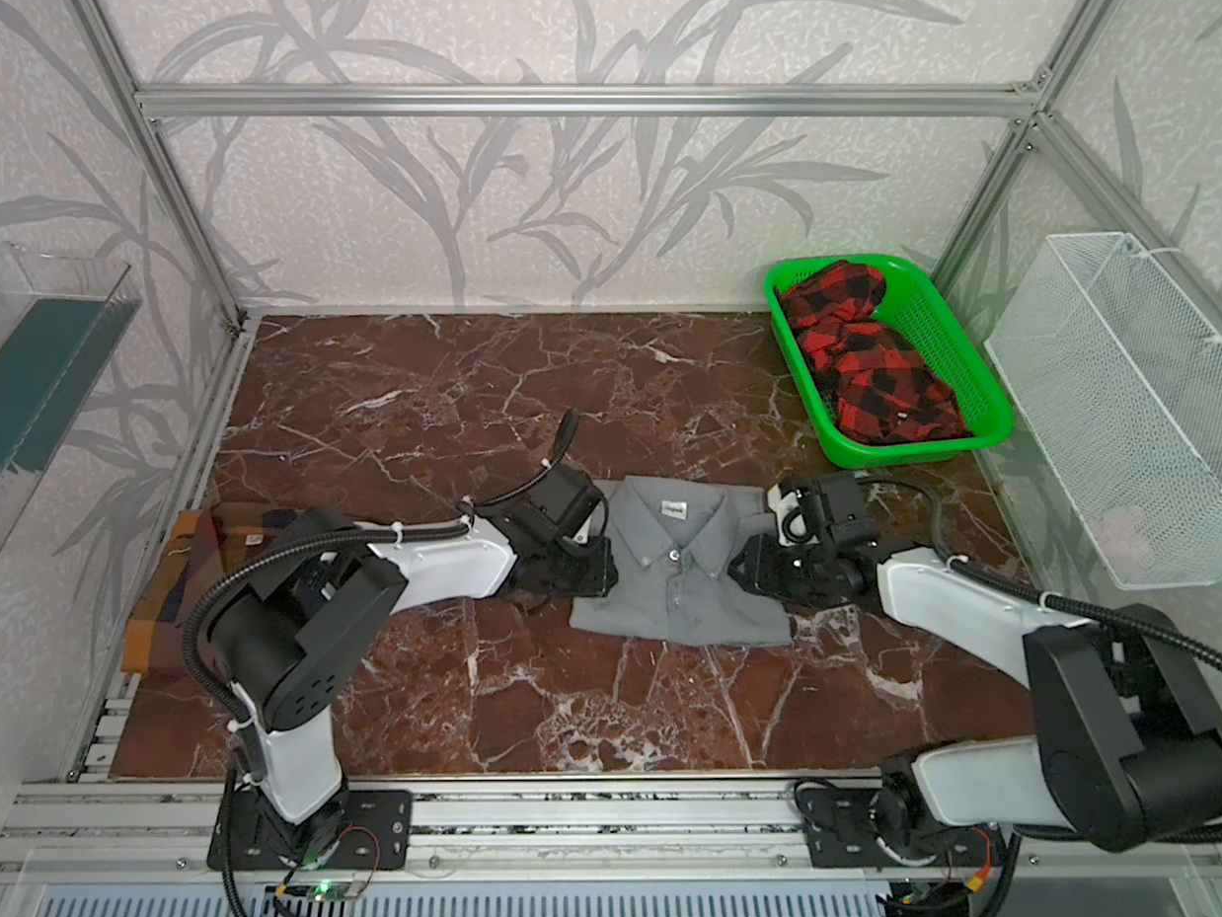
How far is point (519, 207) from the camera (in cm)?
113.5
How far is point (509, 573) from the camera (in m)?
0.680
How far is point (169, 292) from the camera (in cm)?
110.5
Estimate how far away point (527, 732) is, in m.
0.825
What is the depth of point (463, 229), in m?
1.168
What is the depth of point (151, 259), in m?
1.053
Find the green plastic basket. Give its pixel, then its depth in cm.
(911, 307), 118.2 cm
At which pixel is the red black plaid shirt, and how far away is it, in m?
(878, 388), 1.067 m
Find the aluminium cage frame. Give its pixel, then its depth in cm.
(156, 104), 96.2 cm
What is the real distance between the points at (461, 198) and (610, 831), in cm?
85.9
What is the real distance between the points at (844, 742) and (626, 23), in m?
0.896
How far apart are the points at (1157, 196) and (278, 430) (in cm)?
116.5
